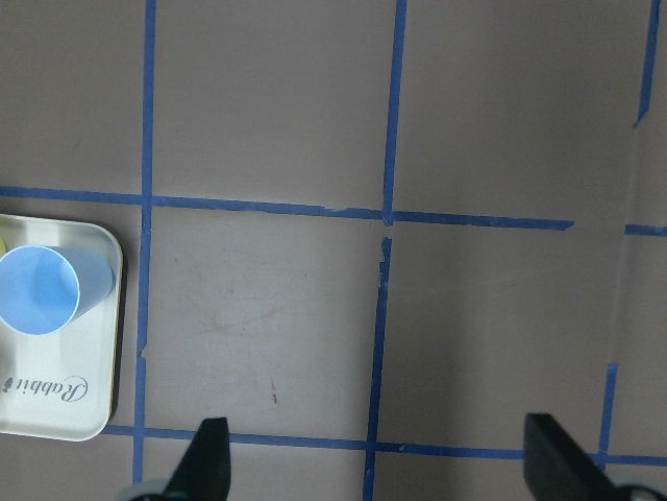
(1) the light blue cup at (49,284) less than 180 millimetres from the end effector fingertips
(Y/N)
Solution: N
